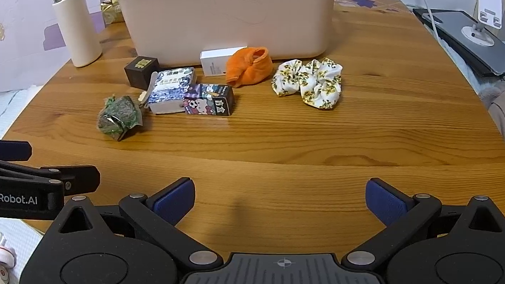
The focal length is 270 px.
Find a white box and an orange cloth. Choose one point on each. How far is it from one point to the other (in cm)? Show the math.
White box: at (213, 59), depth ≈ 30.7 cm
Orange cloth: at (248, 66), depth ≈ 29.3 cm
Gap in the image plane ≈ 4.7 cm
Depth gap = 30.7 - 29.3 = 1.4 cm
Total distance = sqrt(gap in the image plane^2 + depth gap^2) = sqrt(4.7^2 + 1.4^2) = 4.9 cm
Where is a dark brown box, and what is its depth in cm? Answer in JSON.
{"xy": [139, 71], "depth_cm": 28.9}
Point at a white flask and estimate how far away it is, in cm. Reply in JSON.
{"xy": [69, 4], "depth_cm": 29.7}
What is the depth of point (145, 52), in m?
0.314
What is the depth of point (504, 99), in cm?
38.3
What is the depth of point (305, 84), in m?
0.274
